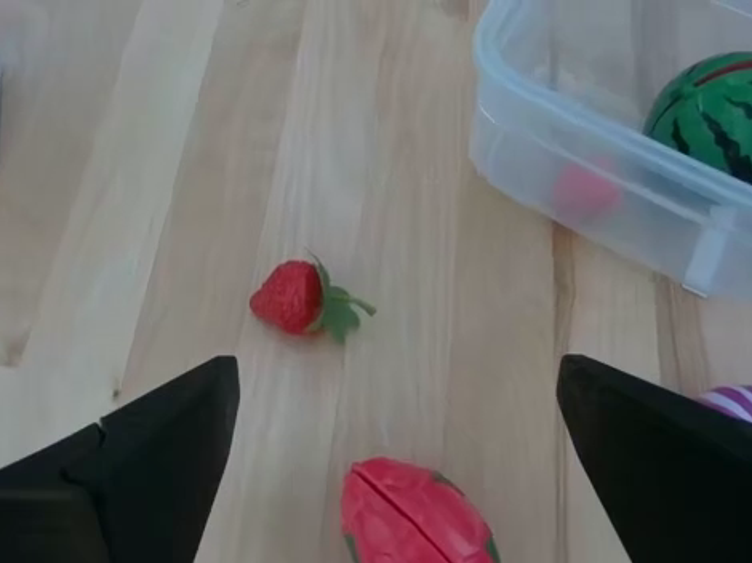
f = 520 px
For a person facing the camera, which one is on their right, the green striped toy watermelon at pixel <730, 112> or the small strawberry at pixel <296, 303>?

the small strawberry

In Hebrew reading order, which of the small strawberry at pixel <296, 303> or the green striped toy watermelon would be read last?

the small strawberry

